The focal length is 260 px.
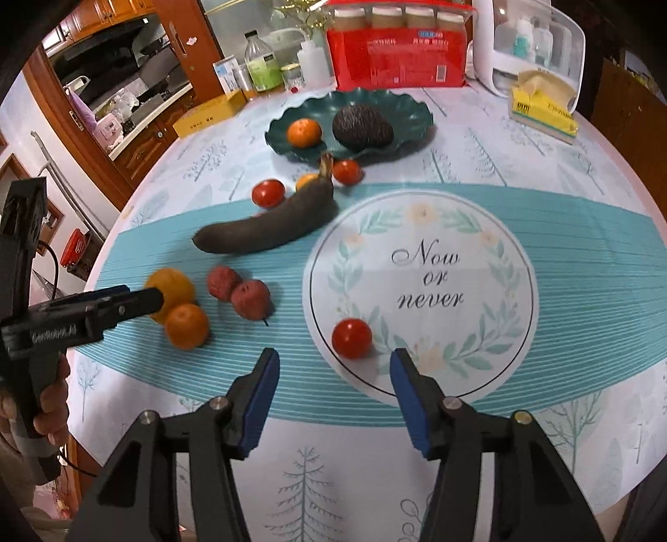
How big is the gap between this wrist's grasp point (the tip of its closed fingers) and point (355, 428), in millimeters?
62

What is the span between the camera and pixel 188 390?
182mm

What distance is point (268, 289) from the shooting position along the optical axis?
198mm

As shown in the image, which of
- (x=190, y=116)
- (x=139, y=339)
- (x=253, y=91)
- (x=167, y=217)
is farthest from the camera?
(x=253, y=91)

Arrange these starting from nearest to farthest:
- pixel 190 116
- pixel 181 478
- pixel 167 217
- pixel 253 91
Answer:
pixel 181 478
pixel 167 217
pixel 190 116
pixel 253 91

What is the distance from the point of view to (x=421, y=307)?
7.16 inches

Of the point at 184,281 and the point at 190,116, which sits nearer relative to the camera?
the point at 184,281

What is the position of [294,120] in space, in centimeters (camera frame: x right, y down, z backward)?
(-6.6, -26.8, -34.5)

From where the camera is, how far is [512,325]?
0.159 m

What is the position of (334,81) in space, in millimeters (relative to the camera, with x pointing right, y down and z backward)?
(1, -496, -467)

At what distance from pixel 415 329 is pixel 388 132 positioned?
215 millimetres

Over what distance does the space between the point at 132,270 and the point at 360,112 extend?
1.178 ft

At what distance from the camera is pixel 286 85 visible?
48.2cm

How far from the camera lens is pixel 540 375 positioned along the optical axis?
13.6 cm

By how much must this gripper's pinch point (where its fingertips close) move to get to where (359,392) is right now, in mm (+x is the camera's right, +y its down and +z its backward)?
(16, 35, -32)

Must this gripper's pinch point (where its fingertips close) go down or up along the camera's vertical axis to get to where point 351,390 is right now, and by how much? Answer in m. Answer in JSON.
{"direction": "down", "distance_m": 0.034}

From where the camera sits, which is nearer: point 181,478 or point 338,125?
point 181,478

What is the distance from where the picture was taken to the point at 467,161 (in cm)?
25.1

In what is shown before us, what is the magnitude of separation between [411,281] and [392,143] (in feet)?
0.569

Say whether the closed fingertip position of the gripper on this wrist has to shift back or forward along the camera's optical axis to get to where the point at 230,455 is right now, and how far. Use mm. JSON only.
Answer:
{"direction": "back", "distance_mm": 70}

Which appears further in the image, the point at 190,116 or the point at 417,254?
the point at 190,116

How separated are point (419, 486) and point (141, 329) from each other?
11.81 inches

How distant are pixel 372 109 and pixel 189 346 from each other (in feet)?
1.004

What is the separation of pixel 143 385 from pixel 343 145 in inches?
13.57

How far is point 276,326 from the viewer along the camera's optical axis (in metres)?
0.196

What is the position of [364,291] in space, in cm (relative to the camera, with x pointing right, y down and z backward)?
(2.3, 0.4, -19.7)

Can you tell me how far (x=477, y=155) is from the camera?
0.254 m
